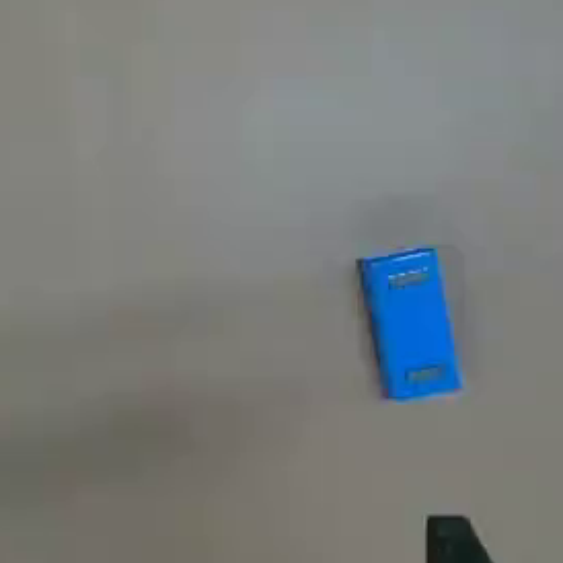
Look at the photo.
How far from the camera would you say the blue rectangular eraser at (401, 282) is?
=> 58.5 centimeters
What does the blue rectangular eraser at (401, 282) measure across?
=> 5.6 centimeters
